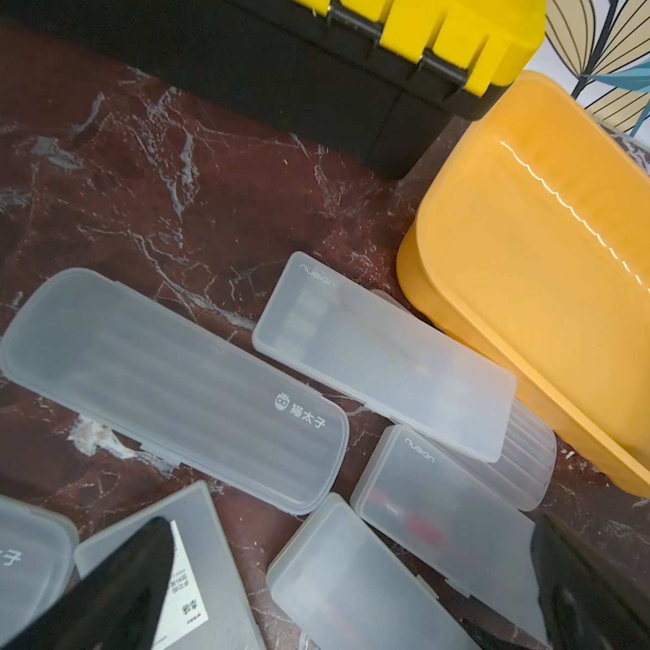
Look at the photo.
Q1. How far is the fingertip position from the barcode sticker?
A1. roughly 175 mm

